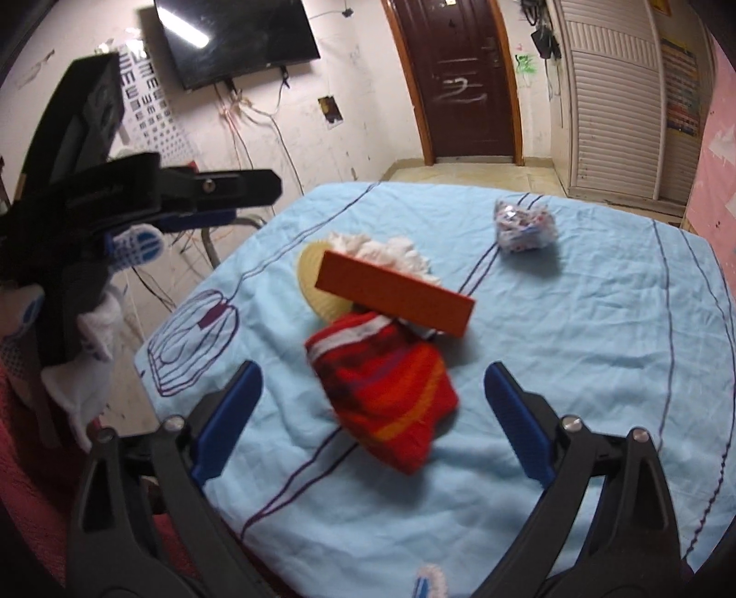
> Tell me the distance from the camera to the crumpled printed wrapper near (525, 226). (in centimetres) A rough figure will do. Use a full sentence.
From the viewpoint of this photo, the crumpled printed wrapper near (525, 226) is 20 cm away.
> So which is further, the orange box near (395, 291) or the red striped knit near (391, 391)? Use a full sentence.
In this photo, of the orange box near (395, 291) and the red striped knit near (391, 391), the more distant one is the orange box.
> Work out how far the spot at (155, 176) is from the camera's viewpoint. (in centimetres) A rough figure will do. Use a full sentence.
The spot at (155, 176) appears at a camera distance of 7 cm.
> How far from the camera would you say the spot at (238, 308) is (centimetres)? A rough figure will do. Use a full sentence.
The estimated depth of the spot at (238, 308) from the camera is 25 cm.
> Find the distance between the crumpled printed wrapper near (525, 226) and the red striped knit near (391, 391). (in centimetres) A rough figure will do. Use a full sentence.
In the real scene, the crumpled printed wrapper near (525, 226) and the red striped knit near (391, 391) are separated by 17 cm, point to point.
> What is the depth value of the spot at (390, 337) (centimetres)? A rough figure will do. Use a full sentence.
In this image, the depth of the spot at (390, 337) is roughly 15 cm.
